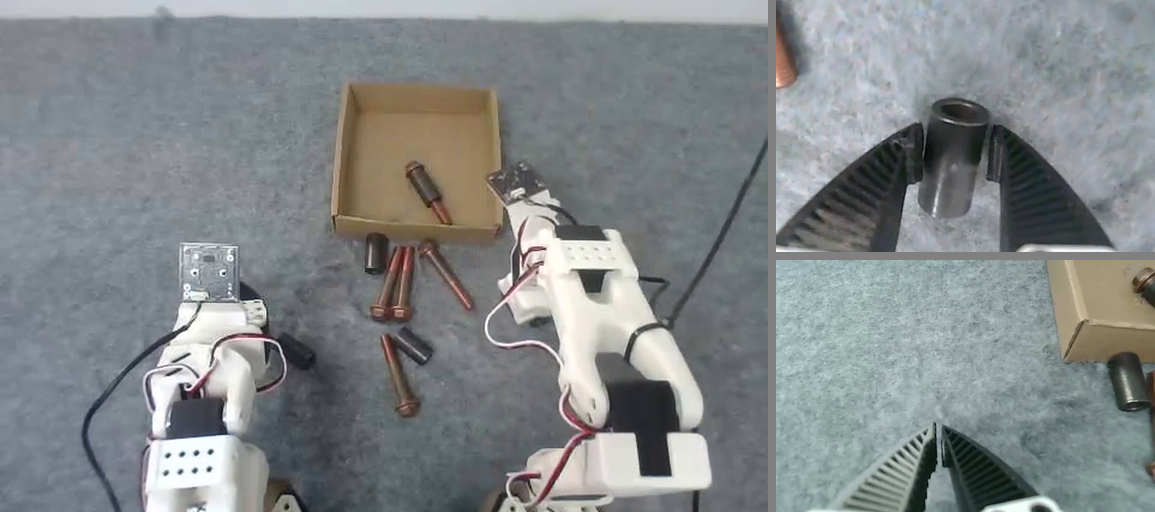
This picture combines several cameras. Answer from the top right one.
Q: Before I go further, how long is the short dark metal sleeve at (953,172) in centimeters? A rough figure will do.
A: 4 centimetres
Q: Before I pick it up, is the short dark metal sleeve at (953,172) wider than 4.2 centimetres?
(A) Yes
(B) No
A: B
